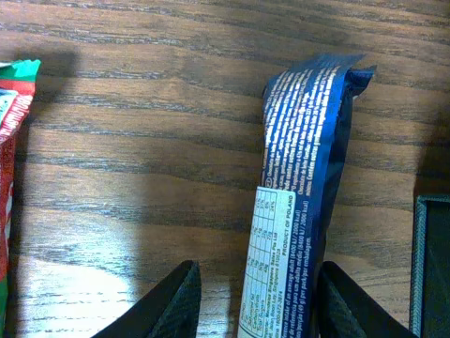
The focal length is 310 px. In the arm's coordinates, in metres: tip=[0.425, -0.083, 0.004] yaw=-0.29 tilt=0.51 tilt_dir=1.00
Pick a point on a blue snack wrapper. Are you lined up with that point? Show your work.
Blue snack wrapper: at (311, 93)
Where the gripper would land: (253, 277)
Error right in the picture: about 0.011 m
Error up in the picture: about 0.052 m
Picture right, in the arm's axes = (cos(yaw), sin(yaw)) = (cos(-0.29), sin(-0.29)) = (0.958, -0.286)
Picture up, in the arm's axes = (-sin(yaw), cos(yaw)) = (0.286, 0.958)
Move = error right * picture right + error up * picture up = 0.011 * (0.958, -0.286) + 0.052 * (0.286, 0.958) = (0.025, 0.047) m
Target = tip + move = (0.425, -0.083) + (0.025, 0.047) = (0.450, -0.036) m
Distance to move = sqrt(0.025^2 + 0.047^2) = 0.053 m
Lined up (within 0.02 m)? 0.053 >= 0.02, so no
